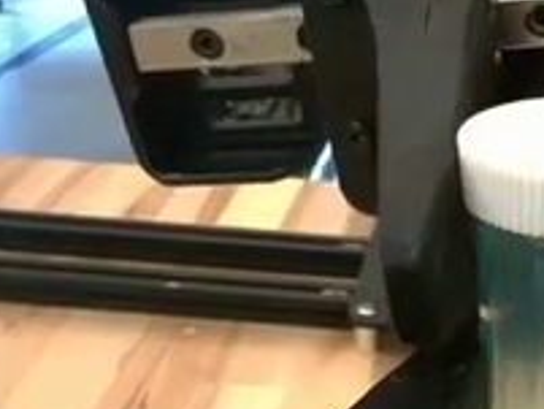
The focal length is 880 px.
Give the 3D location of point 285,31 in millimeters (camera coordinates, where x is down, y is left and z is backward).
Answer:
(-30, -3, -157)

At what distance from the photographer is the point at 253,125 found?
18.0 cm

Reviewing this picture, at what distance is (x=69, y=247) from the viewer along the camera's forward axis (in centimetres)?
58.6

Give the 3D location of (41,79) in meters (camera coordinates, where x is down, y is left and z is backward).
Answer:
(-0.411, 0.726, -3.154)

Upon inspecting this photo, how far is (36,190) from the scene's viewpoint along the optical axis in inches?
26.84

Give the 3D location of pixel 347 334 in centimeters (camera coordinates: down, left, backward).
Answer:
(7.5, -4.5, -51.2)

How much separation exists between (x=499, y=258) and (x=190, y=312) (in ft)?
1.501

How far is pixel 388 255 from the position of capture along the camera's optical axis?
0.305 feet

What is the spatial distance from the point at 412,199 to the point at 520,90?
0.202 feet

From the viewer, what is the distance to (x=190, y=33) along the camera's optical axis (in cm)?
16.2

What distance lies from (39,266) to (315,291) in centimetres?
16.7

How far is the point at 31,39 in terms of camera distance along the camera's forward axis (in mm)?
3529

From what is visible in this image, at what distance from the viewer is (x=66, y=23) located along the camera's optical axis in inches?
146.09

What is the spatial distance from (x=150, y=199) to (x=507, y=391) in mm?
583

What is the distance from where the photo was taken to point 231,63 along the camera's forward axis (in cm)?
16.3

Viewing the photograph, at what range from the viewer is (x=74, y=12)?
3.793 meters
